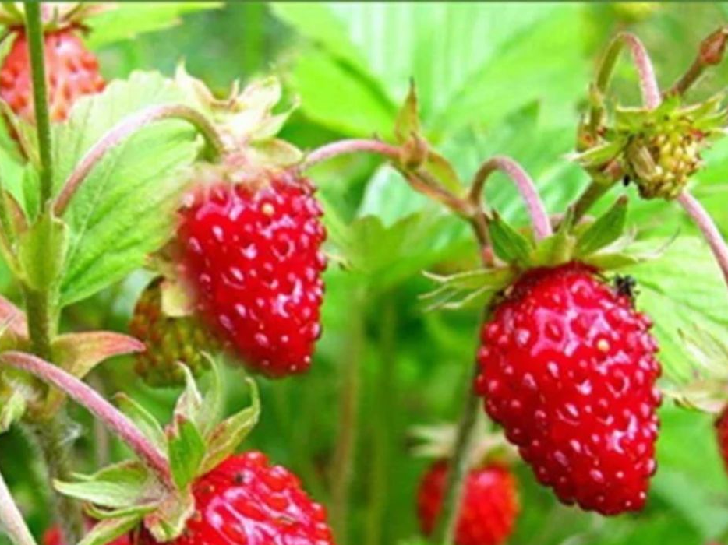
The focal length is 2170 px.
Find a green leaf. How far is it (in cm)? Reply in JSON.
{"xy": [120, 182], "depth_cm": 14.9}
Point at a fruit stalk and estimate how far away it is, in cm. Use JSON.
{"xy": [22, 539], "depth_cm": 12.9}
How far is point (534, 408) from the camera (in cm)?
14.8
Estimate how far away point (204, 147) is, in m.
0.151
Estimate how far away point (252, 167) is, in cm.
15.0
